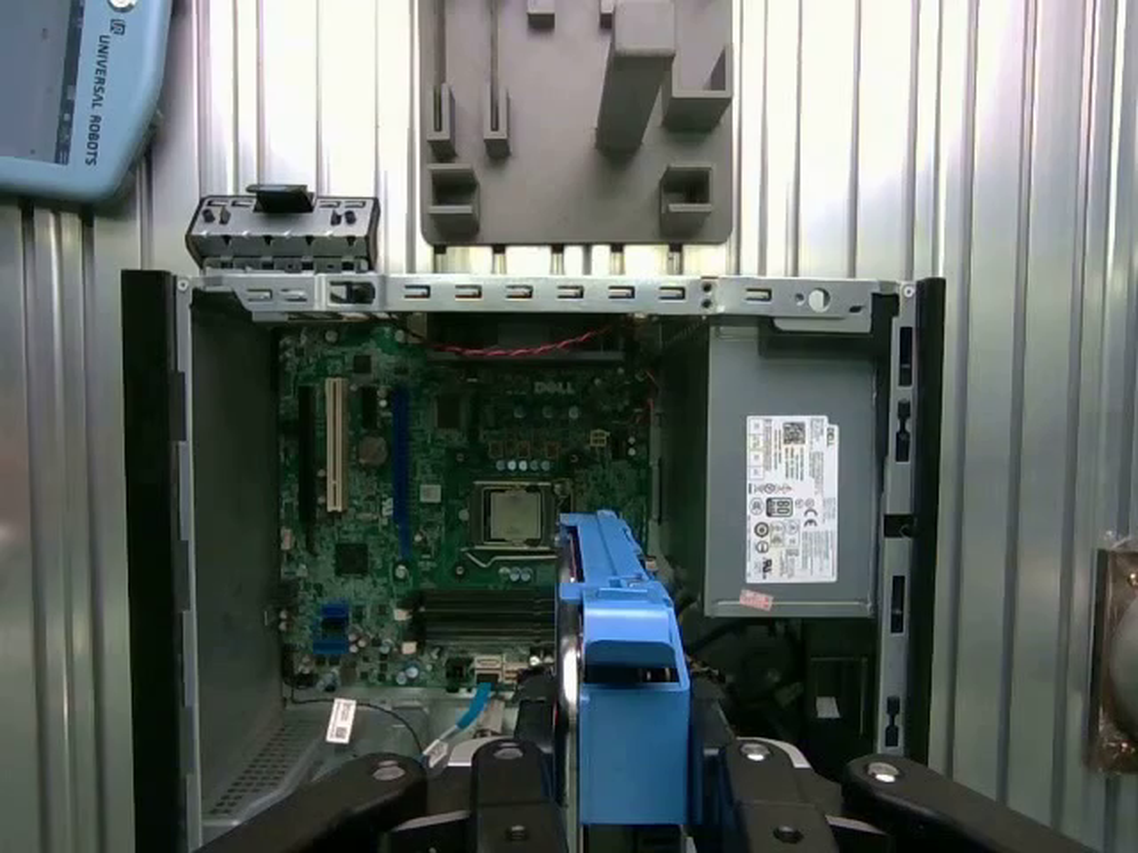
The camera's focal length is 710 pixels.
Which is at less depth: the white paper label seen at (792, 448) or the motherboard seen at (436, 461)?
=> the white paper label
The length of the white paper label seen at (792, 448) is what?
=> about 0.076 meters
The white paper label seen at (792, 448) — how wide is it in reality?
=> about 0.041 meters
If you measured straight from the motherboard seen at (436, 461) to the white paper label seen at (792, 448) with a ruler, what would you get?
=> about 0.233 meters
